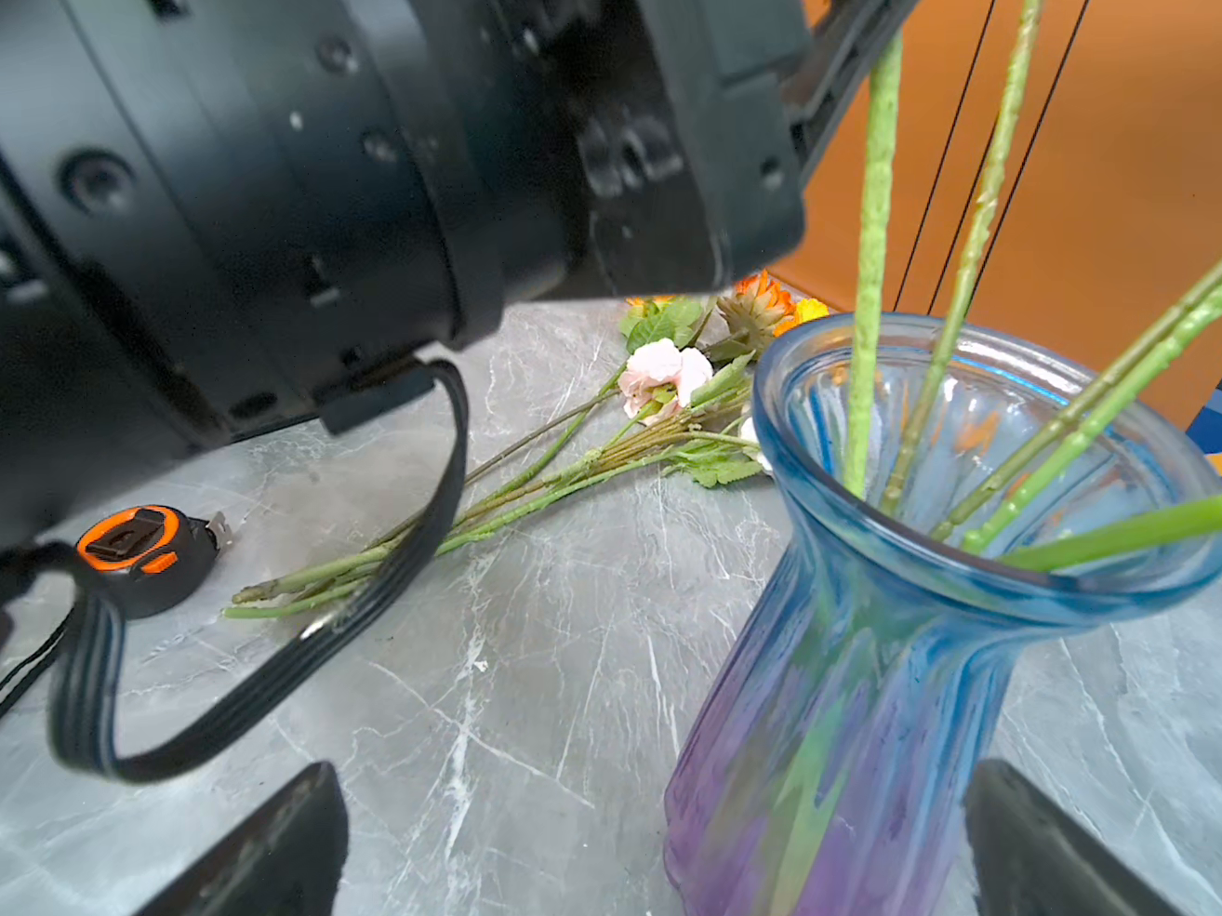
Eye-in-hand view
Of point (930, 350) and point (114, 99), point (930, 350) is lower.
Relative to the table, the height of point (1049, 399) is 0.21 m.
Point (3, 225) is 0.27 m above the table.
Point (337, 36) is 0.29 m above the table.
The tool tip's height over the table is 0.20 m.
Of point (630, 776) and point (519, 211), point (519, 211) is higher.
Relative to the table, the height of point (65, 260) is 0.27 m.
